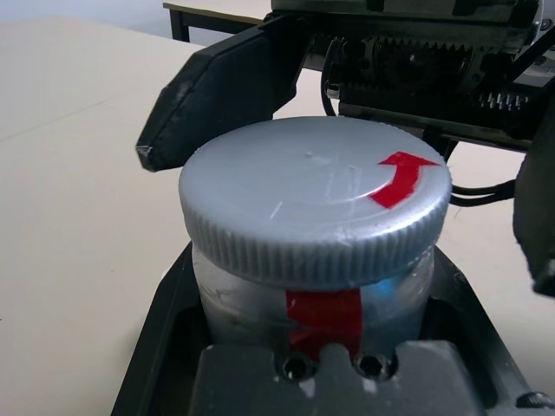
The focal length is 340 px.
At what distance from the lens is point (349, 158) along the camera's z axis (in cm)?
7.9

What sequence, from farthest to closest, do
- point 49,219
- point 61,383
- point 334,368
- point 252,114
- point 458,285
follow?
point 49,219
point 61,383
point 252,114
point 458,285
point 334,368

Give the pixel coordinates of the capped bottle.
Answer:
[314, 226]

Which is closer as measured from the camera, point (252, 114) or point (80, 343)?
point (252, 114)

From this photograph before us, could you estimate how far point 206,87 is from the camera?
10.2cm

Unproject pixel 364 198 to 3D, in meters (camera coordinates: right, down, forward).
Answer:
(0.016, -0.002, 0.067)

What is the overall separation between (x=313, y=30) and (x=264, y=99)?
35 mm

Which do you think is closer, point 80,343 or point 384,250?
point 384,250

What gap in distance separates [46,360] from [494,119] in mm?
265

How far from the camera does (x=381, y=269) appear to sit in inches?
2.52

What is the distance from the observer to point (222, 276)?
73mm

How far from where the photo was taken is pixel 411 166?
76 millimetres

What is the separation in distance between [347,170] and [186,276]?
0.161 feet

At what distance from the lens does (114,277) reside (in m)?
0.260

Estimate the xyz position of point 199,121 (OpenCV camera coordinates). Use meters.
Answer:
(-0.025, -0.026, 0.103)

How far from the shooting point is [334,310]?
6.7 centimetres

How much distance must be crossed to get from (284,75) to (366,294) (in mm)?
95

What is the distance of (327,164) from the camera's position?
0.078 m
